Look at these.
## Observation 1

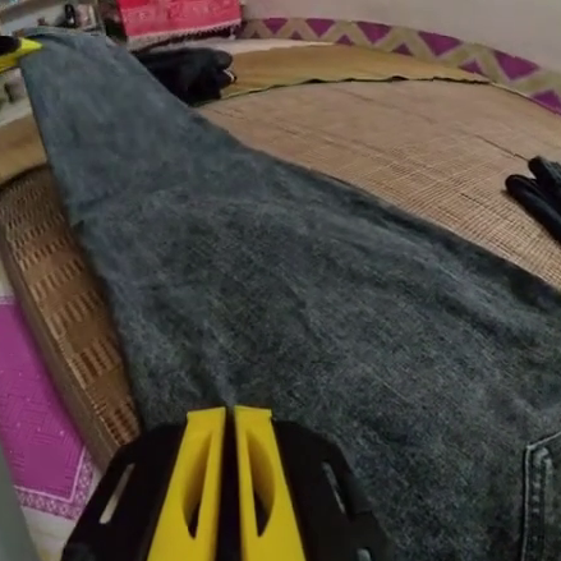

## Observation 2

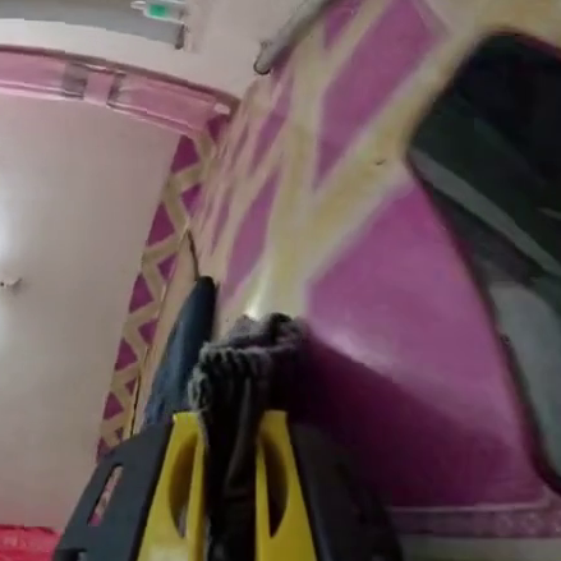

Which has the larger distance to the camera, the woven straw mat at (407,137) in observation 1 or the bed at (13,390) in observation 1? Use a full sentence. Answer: Depth comparison of the woven straw mat at (407,137) in observation 1 and the bed at (13,390) in observation 1: the farther is the woven straw mat.
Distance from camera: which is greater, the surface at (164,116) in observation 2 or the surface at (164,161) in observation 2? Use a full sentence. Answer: Measured from the camera, the farther of the surface at (164,116) in observation 2 and the surface at (164,161) in observation 2 is the surface at (164,161) in observation 2.
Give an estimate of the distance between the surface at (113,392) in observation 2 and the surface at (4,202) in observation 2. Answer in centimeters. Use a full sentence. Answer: The segment joining the surface at (113,392) in observation 2 and the surface at (4,202) in observation 2 has a length of 141.8 centimeters.
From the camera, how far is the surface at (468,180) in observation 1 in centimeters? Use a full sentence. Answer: From the lens, the surface at (468,180) in observation 1 is about 50.4 centimeters away.
